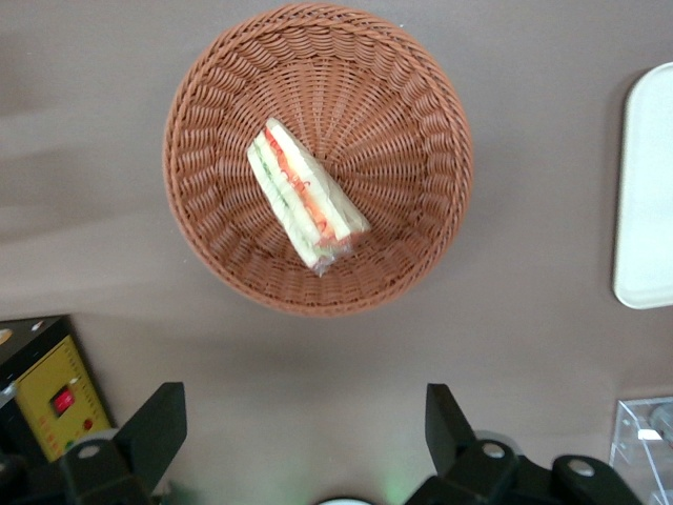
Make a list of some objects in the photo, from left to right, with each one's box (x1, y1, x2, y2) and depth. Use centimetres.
1. black and yellow box: [0, 316, 111, 465], 46.6 cm
2. brown wicker basket: [164, 3, 472, 317], 39.7 cm
3. wrapped sandwich: [247, 118, 370, 276], 33.8 cm
4. clear plastic box: [610, 397, 673, 505], 56.6 cm
5. white plastic tray: [613, 63, 673, 309], 46.0 cm

